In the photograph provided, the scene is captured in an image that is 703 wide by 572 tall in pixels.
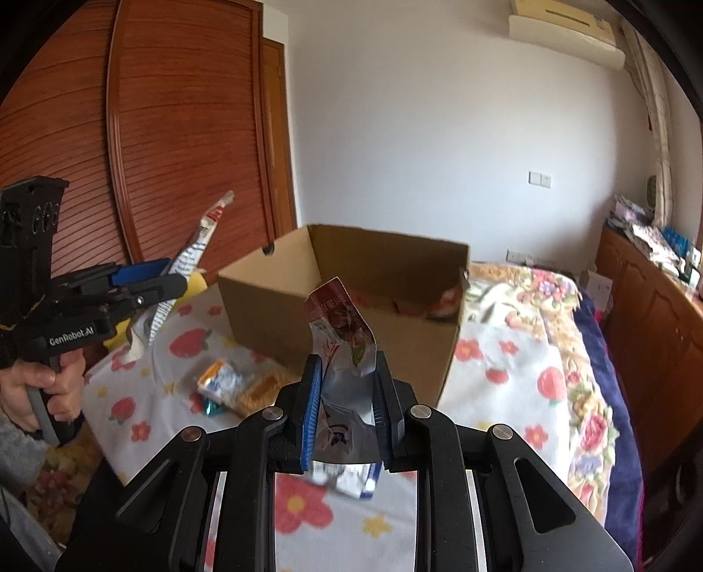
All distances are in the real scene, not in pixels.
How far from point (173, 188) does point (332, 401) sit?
3.119 feet

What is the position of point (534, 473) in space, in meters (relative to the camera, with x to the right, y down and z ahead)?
(0.049, 0.047, 0.045)

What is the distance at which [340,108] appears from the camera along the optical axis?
1720 mm

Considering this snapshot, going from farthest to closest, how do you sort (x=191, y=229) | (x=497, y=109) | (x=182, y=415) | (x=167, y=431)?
(x=497, y=109) → (x=191, y=229) → (x=182, y=415) → (x=167, y=431)

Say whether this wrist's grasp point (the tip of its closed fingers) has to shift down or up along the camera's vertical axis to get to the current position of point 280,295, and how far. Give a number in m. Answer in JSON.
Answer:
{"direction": "up", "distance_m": 0.033}

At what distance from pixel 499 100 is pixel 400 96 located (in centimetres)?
69.2

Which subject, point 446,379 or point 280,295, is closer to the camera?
point 446,379

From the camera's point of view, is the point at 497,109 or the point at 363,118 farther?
the point at 363,118

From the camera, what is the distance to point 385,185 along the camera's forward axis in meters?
1.90

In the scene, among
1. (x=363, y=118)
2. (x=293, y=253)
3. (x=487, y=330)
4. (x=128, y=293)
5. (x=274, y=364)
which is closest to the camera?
(x=128, y=293)

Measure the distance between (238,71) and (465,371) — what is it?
1.30m

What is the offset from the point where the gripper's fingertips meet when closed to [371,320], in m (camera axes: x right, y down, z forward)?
(0.023, -0.010, 0.117)

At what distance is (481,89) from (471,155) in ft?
1.62

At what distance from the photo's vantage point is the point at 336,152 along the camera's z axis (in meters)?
1.93

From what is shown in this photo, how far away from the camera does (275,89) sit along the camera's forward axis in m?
1.64

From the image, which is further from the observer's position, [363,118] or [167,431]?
[363,118]

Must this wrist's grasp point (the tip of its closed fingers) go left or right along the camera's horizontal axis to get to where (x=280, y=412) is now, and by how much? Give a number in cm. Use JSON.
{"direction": "left", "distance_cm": 2.1}

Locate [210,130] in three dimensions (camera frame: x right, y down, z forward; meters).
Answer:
(-0.511, -0.610, 0.803)

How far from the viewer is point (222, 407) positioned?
28.0cm

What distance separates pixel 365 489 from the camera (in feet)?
0.66

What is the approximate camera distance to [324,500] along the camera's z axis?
0.626ft

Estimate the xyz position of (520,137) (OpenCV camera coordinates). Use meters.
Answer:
(1.150, -1.012, 1.288)

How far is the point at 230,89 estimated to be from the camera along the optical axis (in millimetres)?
807

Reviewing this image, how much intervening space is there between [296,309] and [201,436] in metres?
0.22

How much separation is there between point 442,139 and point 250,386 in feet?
6.13

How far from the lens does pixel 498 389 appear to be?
0.29m

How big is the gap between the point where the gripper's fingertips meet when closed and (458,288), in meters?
0.20
